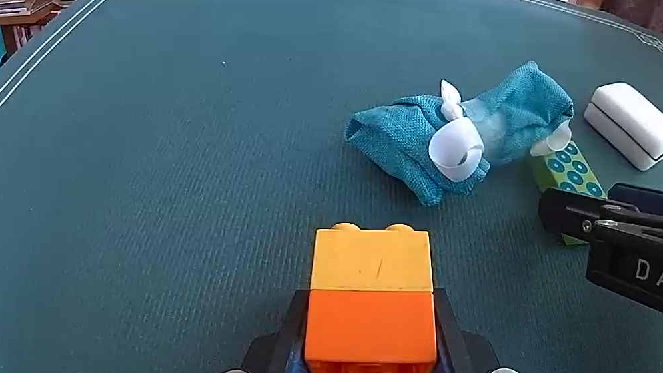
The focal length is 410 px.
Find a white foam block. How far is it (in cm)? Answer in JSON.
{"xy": [635, 127], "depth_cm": 21.8}
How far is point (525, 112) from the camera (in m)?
0.182
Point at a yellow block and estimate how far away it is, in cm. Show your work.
Location: (350, 259)
Edge pixels: (314, 256), (430, 257)
Apparent size = sqrt((430 - 314)**2 + (257 - 256)**2) = 116 px
Physical size ~ 3.1 cm
Distance = focal length * physical size / apparent size = 410 * 3.1 / 116 = 11.0 cm
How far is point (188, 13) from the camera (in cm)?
28.9
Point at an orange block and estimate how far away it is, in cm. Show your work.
Location: (365, 341)
Edge pixels: (305, 339), (436, 341)
Apparent size = sqrt((436 - 305)**2 + (341 - 339)**2) = 131 px
Physical size ~ 3.1 cm
Distance = focal length * physical size / apparent size = 410 * 3.1 / 131 = 9.7 cm
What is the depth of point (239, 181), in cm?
17.7
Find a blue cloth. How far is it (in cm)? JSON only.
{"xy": [524, 109], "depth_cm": 18.4}
